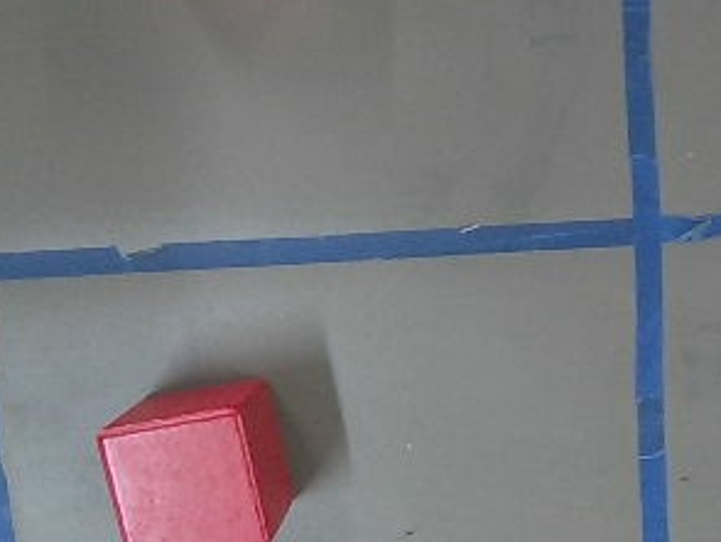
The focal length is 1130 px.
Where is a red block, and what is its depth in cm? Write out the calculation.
Position in the image: (192, 457)
Edges: (110, 490), (286, 454)
Size in the image = √((286 - 110)² + (490 - 454)²) = 180 px
Physical size ≈ 6.2 cm
Depth = focal length · physical size / size in the image = 1130 · 6.2 / 180 = 38.9 cm
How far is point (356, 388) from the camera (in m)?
0.42
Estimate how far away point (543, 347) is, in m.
0.42
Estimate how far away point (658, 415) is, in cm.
42.5
